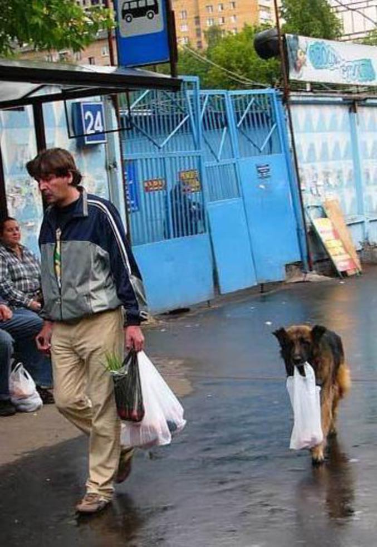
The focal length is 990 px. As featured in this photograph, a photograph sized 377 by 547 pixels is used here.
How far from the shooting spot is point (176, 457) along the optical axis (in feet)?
20.4

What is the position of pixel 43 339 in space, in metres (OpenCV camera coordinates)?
(-0.83, 0.38, 5.66)

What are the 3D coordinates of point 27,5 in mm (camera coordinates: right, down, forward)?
(-1345, -2241, 8258)

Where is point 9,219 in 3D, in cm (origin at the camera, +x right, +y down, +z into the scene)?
(-143, -43, 793)

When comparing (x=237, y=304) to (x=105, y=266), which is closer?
(x=105, y=266)

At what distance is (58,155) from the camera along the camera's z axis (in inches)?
208

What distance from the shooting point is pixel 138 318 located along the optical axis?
17.2ft

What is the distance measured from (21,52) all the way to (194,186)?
2.91 meters

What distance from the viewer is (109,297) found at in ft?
17.4

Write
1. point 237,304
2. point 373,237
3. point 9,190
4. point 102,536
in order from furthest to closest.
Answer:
1. point 373,237
2. point 237,304
3. point 9,190
4. point 102,536

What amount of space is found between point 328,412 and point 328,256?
10081 millimetres

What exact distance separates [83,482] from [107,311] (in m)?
1.18

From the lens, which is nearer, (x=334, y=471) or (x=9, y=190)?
(x=334, y=471)

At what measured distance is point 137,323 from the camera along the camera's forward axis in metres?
5.24

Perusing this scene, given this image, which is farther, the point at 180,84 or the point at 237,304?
the point at 237,304

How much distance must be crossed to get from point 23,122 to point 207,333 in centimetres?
312

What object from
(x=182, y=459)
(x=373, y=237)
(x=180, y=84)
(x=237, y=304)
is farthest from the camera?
(x=373, y=237)

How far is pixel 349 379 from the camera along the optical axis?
789 centimetres

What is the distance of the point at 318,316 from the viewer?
38.7ft

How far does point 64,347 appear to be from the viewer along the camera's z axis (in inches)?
213

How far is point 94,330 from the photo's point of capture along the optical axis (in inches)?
209

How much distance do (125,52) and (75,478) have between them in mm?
6172

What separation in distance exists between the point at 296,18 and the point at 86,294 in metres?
42.0
